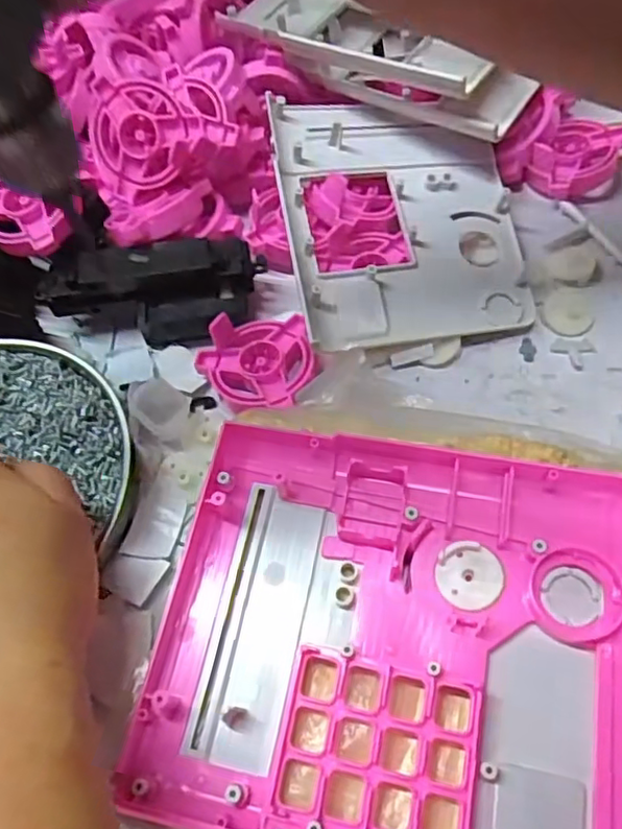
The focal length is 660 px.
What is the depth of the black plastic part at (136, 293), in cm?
31.4
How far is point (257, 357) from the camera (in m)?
0.288
